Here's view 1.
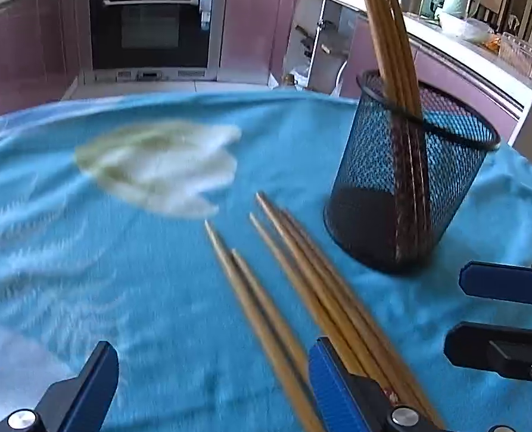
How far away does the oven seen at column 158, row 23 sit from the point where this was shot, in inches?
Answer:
76.5 inches.
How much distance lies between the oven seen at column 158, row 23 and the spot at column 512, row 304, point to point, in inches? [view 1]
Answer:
89.6 inches.
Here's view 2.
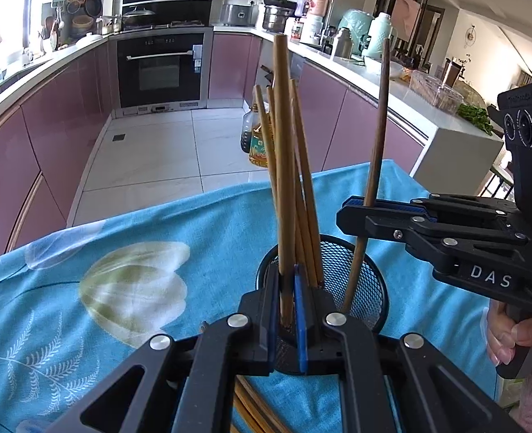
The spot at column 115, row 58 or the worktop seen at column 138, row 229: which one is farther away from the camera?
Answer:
The spot at column 115, row 58.
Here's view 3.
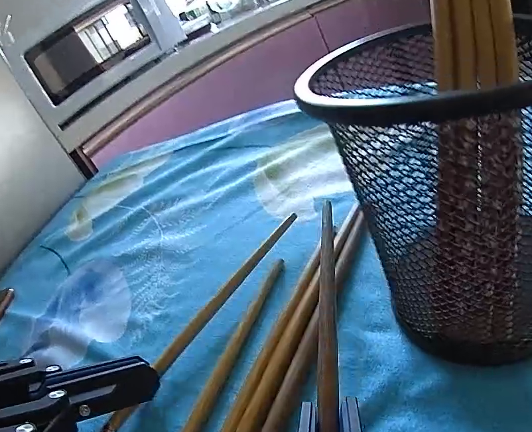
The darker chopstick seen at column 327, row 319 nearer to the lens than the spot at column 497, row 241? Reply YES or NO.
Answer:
NO.
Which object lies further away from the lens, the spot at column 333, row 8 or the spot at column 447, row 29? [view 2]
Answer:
The spot at column 447, row 29.
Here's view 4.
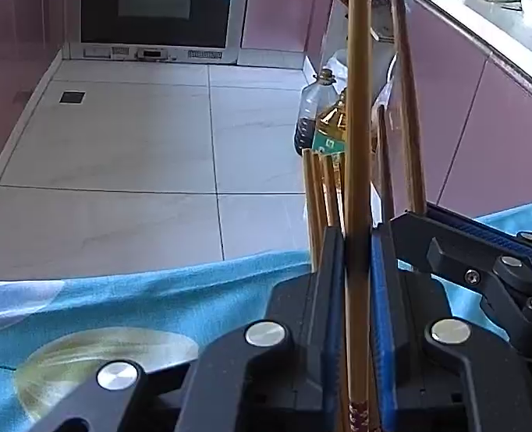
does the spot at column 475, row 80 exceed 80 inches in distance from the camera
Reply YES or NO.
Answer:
NO.
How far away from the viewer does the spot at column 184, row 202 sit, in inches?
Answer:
60.8 inches.
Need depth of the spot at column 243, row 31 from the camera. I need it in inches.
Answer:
87.4 inches.
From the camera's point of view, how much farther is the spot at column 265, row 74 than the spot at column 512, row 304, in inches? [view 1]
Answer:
84.2 inches.
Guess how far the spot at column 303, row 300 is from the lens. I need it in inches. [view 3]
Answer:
6.9 inches.
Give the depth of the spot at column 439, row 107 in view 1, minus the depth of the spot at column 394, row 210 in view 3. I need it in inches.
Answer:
4.4 inches.
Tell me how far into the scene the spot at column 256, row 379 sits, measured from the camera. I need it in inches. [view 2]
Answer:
7.2 inches.
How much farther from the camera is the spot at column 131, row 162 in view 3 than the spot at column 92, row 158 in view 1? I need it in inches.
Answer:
11.3 inches.
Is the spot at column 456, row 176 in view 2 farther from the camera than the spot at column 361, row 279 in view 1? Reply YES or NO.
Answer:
YES.
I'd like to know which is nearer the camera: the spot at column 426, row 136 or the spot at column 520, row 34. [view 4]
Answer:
The spot at column 520, row 34.
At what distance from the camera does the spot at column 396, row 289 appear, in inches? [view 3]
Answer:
5.2 inches.
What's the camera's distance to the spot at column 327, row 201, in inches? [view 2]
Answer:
13.8 inches.
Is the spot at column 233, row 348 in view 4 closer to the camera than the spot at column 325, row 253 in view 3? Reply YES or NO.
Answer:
YES.
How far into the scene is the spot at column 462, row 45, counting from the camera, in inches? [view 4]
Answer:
37.0 inches.
